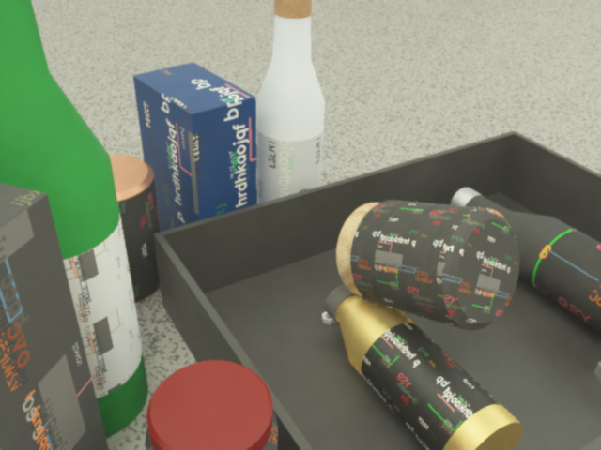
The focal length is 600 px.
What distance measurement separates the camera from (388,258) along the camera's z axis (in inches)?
15.49

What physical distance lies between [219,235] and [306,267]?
9.8 cm

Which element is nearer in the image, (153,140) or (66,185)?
(66,185)

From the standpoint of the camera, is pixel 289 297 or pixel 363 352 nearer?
pixel 363 352

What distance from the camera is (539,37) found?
1183 mm

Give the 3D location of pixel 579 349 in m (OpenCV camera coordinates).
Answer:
(0.222, 0.099, 0.479)

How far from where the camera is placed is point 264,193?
1.835 ft

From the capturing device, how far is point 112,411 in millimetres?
392

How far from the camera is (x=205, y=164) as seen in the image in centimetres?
47.2

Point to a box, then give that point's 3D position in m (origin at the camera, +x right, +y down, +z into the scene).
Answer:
[197, 142], at (-0.078, -0.062, 0.458)

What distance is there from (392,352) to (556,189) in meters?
0.312

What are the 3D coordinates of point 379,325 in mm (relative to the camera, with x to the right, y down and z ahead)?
(55, 70, 420)

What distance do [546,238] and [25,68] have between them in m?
0.407

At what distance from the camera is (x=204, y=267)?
50.5cm

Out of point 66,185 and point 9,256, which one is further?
point 66,185

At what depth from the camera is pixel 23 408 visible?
25.9 cm

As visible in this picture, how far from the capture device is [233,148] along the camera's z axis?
483 millimetres

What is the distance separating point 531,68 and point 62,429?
967mm
